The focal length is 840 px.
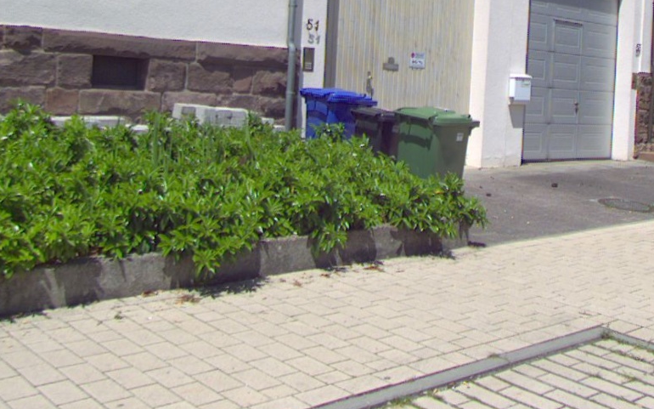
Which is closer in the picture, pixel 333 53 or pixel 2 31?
pixel 2 31

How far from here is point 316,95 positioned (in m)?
8.80

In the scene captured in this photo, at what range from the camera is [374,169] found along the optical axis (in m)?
7.49

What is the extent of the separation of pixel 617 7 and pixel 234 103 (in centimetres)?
822

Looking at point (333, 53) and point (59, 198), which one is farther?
point (333, 53)

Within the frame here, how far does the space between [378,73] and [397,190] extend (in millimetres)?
4144

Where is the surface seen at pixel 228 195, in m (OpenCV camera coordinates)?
(-0.67, -0.07, 5.85)

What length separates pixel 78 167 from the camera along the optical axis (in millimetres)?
5859

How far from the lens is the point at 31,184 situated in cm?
527

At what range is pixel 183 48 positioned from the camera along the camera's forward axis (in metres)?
8.47

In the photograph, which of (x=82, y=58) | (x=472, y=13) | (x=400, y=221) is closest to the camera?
(x=400, y=221)

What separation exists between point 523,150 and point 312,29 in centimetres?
430

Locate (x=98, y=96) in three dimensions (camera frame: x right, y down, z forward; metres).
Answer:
(-2.16, -0.98, 7.93)

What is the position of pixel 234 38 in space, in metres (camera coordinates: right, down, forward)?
(-0.99, -1.71, 8.91)

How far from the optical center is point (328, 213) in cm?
627

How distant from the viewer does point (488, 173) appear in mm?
11277

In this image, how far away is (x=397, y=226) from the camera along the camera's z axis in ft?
22.0

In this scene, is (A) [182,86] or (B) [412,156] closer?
(B) [412,156]

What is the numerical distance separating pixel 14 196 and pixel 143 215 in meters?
0.80

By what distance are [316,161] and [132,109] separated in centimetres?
214

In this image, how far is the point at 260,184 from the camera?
6256 millimetres

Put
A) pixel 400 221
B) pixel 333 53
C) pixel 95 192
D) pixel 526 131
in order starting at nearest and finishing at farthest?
pixel 95 192, pixel 400 221, pixel 333 53, pixel 526 131

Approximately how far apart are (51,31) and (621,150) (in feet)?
33.6
